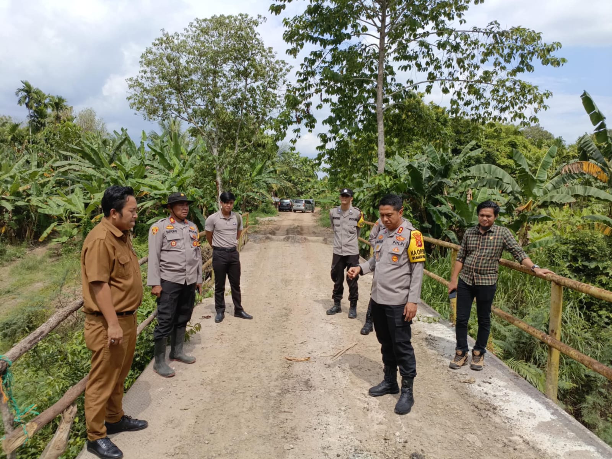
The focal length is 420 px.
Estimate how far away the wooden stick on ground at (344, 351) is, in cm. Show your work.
Edges: (331, 360), (357, 342)
True span ~ 34.9 cm
Span in the image = sqrt((357 - 331)**2 + (360 - 342)**2) = 32 px
Depth = focal length * true span / span in the image = 420 * 34.9 / 32 = 458.1 cm
